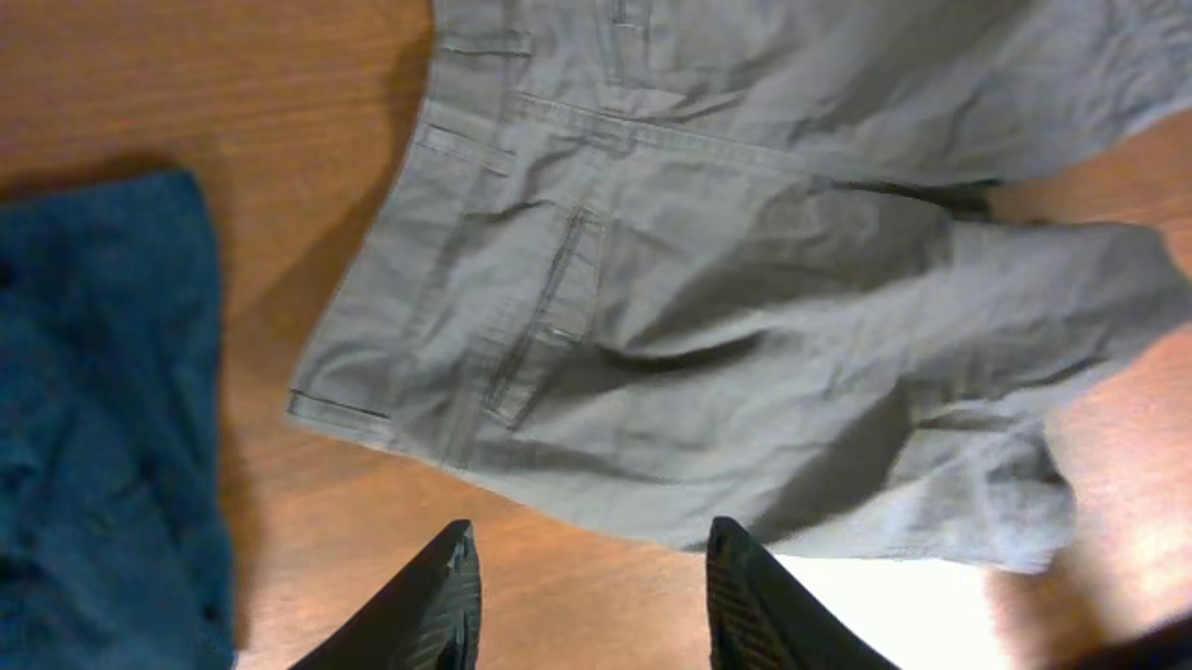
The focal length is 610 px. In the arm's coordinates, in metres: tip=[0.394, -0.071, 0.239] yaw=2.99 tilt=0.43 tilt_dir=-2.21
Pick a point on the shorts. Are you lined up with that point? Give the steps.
Shorts: at (745, 280)
Spot straight below the gripper: (505, 364)
Gap right in the picture ≈ 0.140 m
Gap up in the picture ≈ 0.048 m
Picture right, in the arm's axes = (cos(yaw), sin(yaw)) = (cos(2.99), sin(2.99)) = (-0.989, 0.151)
Picture up, in the arm's axes = (-sin(yaw), cos(yaw)) = (-0.151, -0.989)
Move = gap right * picture right + gap up * picture up = 0.140 * (-0.989, 0.151) + 0.048 * (-0.151, -0.989) = (-0.146, -0.026) m
Goal = tip + move = (0.394, -0.071) + (-0.146, -0.026) = (0.248, -0.097) m
Distance to move = sqrt((-0.146)^2 + (-0.026)^2) = 0.148 m
Lined up (within 0.02 m)? 0.148 >= 0.02, so no
